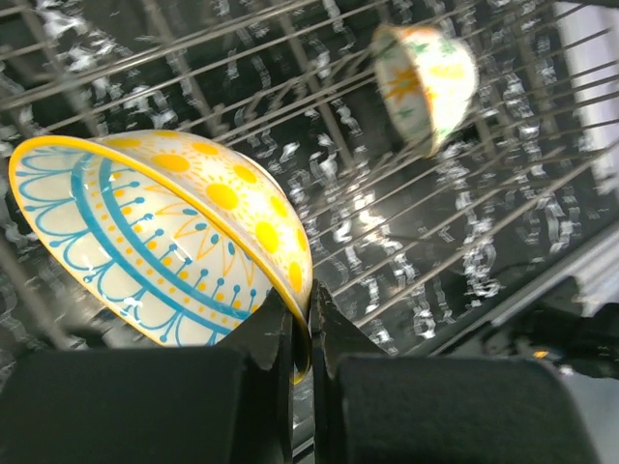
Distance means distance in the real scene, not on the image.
| distance pixel column 496, row 104 to pixel column 422, row 50 | 10.9 inches |
| pixel column 422, row 50 or pixel column 604, row 55 in front | pixel column 422, row 50 |
| estimated depth of pixel column 53, row 155 | 4.6 inches |
